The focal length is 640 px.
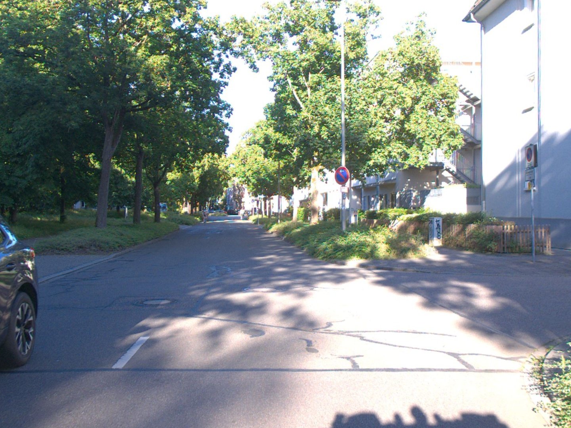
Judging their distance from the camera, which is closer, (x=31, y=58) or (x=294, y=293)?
(x=294, y=293)

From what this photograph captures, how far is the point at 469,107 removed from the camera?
46.6 meters

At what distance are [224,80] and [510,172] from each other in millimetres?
13791

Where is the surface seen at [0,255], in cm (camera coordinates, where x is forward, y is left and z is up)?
(587, 262, -37)

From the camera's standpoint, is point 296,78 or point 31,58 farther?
point 296,78

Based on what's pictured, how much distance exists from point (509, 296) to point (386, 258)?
7.61 metres

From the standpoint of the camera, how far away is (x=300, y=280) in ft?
43.0

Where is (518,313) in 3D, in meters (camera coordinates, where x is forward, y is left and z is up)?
(9.46, -3.44, -1.39)

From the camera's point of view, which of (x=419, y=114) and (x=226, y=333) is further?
(x=419, y=114)

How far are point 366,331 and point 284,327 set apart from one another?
1.05 meters

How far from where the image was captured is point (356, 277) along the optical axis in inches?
541

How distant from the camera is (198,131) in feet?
130

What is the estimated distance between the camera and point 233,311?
939 cm

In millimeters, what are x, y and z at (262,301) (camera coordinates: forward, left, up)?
(10201, 358, -1330)

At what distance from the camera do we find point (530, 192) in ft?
83.1

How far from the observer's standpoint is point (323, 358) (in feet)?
21.7

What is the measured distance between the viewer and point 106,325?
8334mm

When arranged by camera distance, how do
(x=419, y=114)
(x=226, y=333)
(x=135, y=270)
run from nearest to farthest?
(x=226, y=333)
(x=135, y=270)
(x=419, y=114)

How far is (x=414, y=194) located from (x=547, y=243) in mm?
26601

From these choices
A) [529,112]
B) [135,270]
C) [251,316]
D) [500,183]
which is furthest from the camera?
[500,183]

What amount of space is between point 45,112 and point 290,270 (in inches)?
759

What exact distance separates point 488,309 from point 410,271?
532 cm

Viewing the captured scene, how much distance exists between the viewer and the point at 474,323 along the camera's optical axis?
27.6ft
